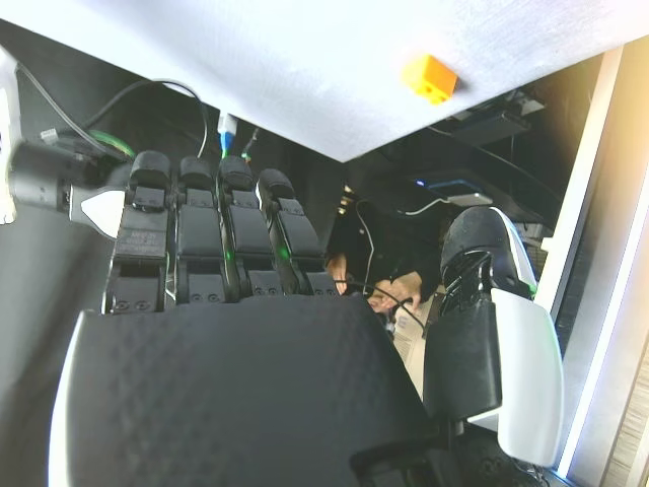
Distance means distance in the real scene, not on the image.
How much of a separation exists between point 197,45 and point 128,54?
0.361ft

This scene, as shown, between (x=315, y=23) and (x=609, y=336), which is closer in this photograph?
(x=315, y=23)

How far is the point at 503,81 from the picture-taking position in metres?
0.229

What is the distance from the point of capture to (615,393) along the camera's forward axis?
31.2 centimetres

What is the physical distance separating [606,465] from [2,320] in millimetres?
803

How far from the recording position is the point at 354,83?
11.90 inches

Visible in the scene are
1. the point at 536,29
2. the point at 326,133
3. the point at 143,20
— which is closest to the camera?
the point at 536,29

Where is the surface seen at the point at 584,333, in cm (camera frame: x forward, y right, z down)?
(35.3, 29.4, 8.1)

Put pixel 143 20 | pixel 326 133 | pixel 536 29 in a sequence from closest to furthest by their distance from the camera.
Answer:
pixel 536 29
pixel 143 20
pixel 326 133

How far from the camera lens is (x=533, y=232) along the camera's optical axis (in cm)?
99.3

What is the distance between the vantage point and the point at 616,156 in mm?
373

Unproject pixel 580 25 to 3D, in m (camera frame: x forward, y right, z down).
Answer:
(0.166, 0.141, -0.130)

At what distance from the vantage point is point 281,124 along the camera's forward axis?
442mm

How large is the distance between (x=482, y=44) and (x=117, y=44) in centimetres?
37.3

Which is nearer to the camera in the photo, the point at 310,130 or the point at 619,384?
the point at 619,384

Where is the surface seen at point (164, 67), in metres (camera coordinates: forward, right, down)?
(0.366, -0.188, -0.228)

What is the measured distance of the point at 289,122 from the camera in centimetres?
42.9

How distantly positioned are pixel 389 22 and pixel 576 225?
34.3 cm

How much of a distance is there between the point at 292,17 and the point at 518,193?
838 millimetres

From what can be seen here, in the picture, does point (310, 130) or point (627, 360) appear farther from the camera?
point (310, 130)

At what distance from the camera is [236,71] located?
0.342m

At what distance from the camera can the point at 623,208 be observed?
1.162 ft

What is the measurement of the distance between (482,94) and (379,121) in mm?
127
